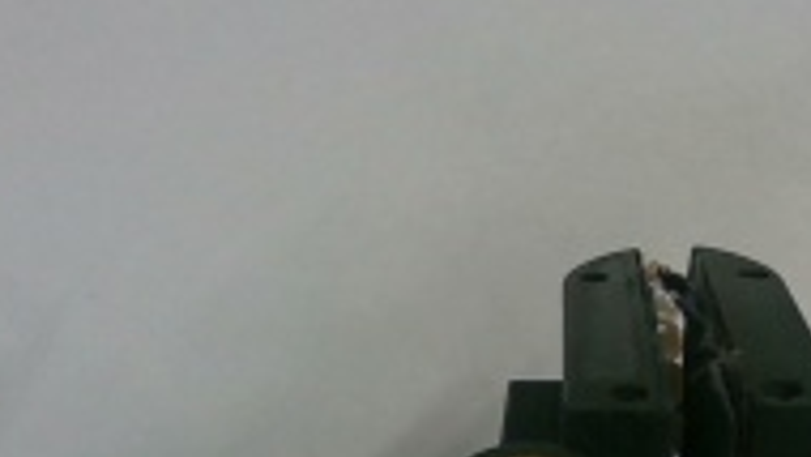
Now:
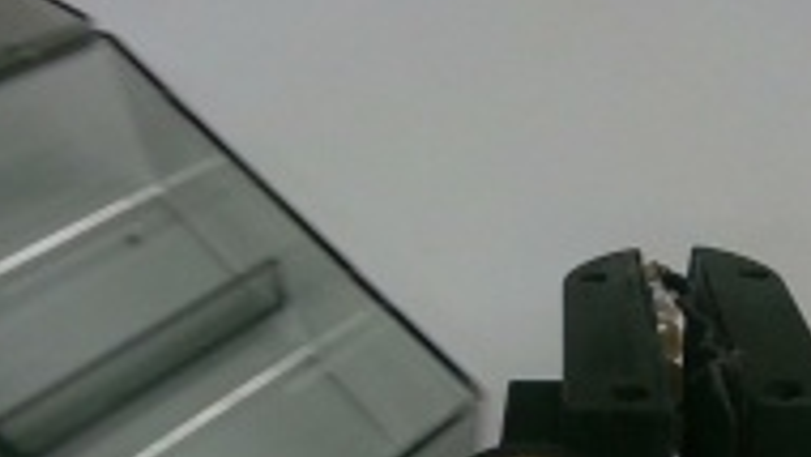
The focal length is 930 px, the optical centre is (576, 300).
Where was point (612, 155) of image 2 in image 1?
[220, 26]
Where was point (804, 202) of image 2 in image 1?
[464, 55]
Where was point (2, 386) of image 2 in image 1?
out of view
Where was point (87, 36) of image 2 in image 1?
out of view
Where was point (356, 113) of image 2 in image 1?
out of view
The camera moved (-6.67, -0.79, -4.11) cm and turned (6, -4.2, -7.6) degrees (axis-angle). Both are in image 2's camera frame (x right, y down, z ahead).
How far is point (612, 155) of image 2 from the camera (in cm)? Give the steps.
Match in image 1: (220, 26)
Lens distortion: small
Without the rotation = (220, 26) rotated by (-6, 4.2, 7.6) degrees = (335, 96)
Shift in x = 335 − 612 = -277 px
Pixels from centre = 335 − 576 = -241 px
Depth = (focal length × move right − pixels from centre × move ahead) ÷ shift = (930 × (-6.67) − (-241) × (-4.11)) ÷ (-277) = (-6203.1 − 990.51) ÷ (-277) = -7193.61 ÷ (-277) = 26.0 cm
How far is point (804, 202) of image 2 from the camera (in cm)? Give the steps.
Match in image 1: (464, 55)
Lens distortion: small
Without the rotation = (464, 55) rotated by (-6, 4.2, 7.6) degrees = (560, 150)
Shift in x = 560 − 804 = -244 px
Pixels from centre = 560 − 576 = -16 px
Depth = (focal length × move right − pixels from centre × move ahead) ÷ shift = (930 × (-6.67) − (-16) × (-4.11)) ÷ (-244) = (-6203.1 − 65.76) ÷ (-244) = -6268.86 ÷ (-244) = 25.7 cm
